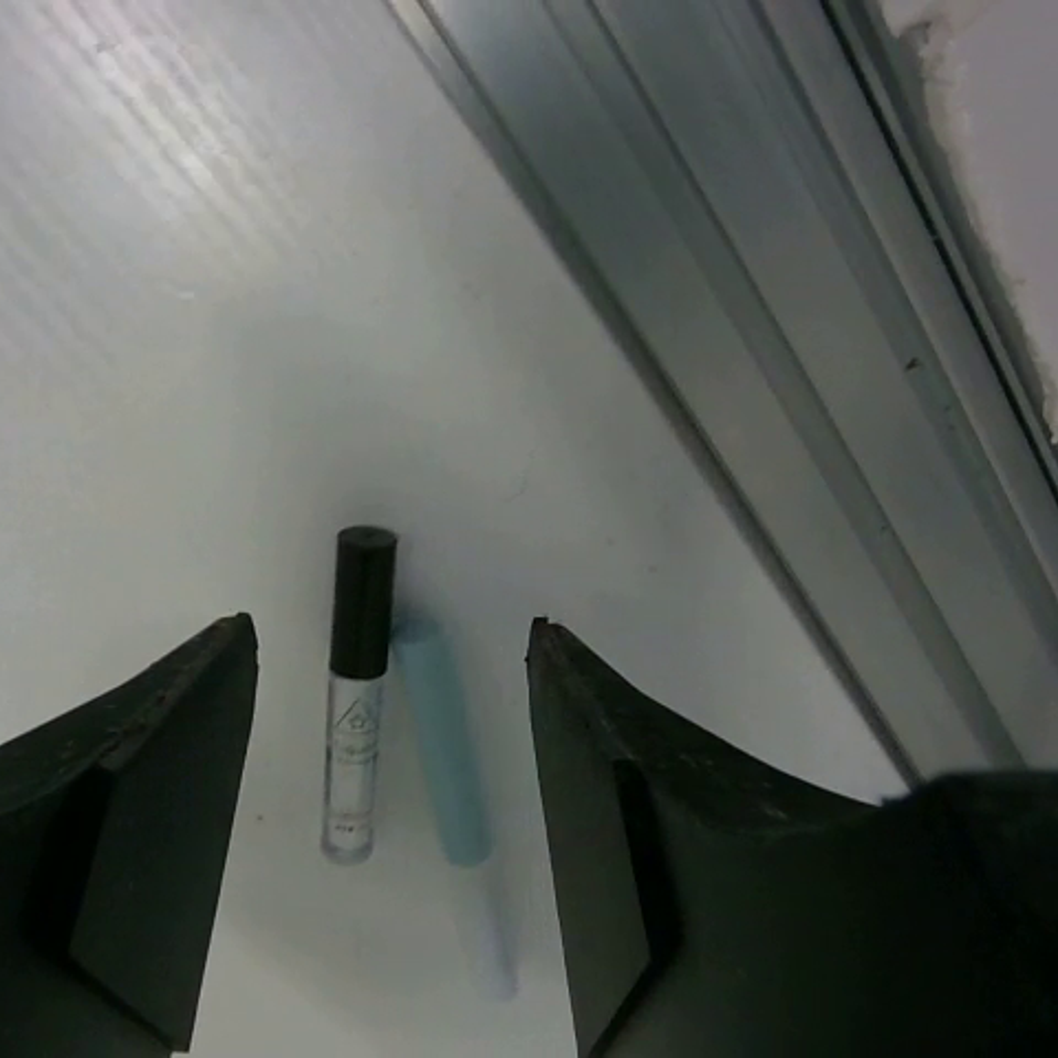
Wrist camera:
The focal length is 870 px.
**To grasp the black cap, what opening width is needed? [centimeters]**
~1.3 centimetres.

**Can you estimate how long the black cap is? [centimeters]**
~3.6 centimetres.

